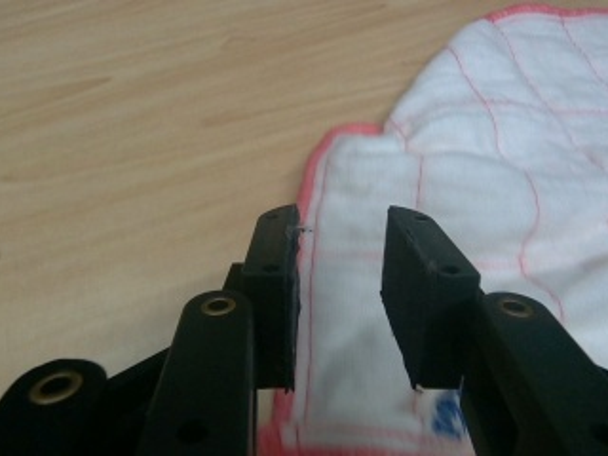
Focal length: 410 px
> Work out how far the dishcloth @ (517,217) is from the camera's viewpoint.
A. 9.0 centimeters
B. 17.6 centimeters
B. 17.6 centimeters
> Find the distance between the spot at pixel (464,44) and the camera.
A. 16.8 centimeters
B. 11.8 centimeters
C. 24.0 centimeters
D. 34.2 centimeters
C. 24.0 centimeters
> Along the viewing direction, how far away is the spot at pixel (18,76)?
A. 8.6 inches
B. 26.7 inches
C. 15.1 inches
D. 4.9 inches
A. 8.6 inches
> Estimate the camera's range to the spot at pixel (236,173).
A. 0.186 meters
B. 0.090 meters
A. 0.186 meters
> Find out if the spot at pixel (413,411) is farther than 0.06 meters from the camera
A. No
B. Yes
B. Yes
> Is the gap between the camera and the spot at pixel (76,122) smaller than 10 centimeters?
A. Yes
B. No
B. No
